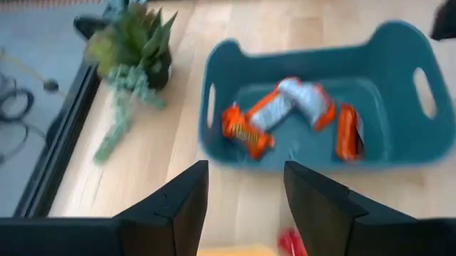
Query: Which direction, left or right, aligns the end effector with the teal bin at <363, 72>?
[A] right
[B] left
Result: [A] right
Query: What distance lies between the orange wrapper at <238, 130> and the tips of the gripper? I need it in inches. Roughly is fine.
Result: 6 inches
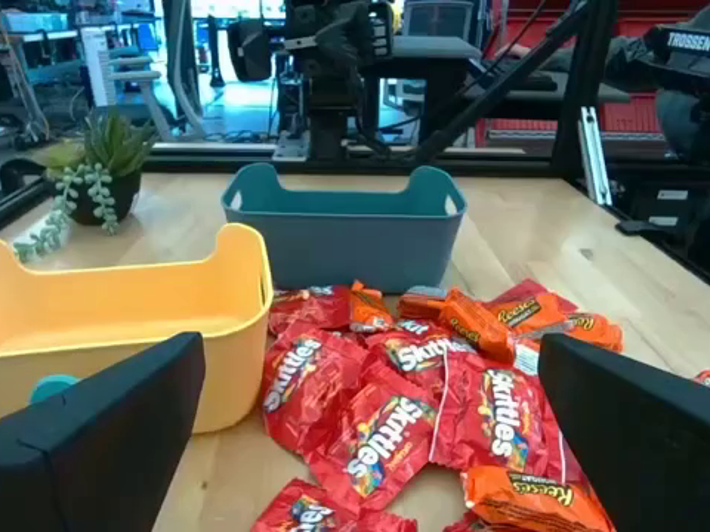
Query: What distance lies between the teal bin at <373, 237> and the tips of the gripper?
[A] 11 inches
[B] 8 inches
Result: [A] 11 inches
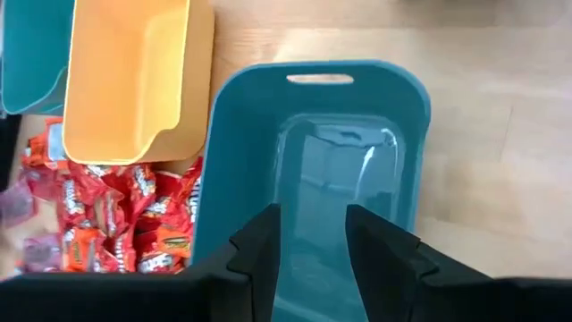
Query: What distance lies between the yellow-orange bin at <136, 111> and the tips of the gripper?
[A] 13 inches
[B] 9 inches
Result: [A] 13 inches
